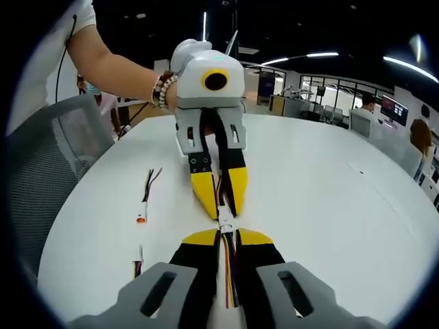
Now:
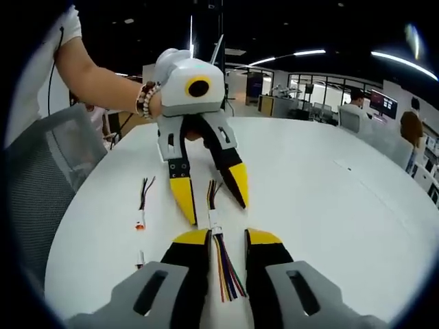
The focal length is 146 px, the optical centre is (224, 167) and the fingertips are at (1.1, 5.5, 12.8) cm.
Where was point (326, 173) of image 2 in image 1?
[337, 175]
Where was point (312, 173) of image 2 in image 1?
[324, 174]
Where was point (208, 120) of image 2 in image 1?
[221, 117]
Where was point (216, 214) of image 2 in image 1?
[226, 211]
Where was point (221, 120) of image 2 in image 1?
[237, 116]
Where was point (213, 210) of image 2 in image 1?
[223, 206]
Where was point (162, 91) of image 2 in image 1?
[178, 82]
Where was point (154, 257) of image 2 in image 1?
[155, 254]
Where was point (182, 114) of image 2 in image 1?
[199, 107]
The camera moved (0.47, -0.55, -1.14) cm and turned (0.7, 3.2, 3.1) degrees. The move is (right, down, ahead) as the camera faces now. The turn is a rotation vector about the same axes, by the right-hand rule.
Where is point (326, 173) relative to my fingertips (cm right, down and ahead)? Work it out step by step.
In image 1: (337, 175)
Lens distortion: too large to triangulate
Depth: about 24.5 cm
Right of the camera: about 20.8 cm
Down from the camera: about 1.3 cm
Offset = (right, down, depth) - fingertips = (20.8, 1.3, 24.5) - (1.1, 5.5, 12.8) = (19.7, -4.2, 11.7) cm
Between the fingers? no
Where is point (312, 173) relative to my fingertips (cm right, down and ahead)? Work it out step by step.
In image 1: (324, 174)
Lens distortion: too large to triangulate
Depth: about 24.2 cm
Right of the camera: about 16.8 cm
Down from the camera: about 1.2 cm
Offset = (right, down, depth) - fingertips = (16.8, 1.2, 24.2) - (1.1, 5.5, 12.8) = (15.7, -4.3, 11.4) cm
Between the fingers? no
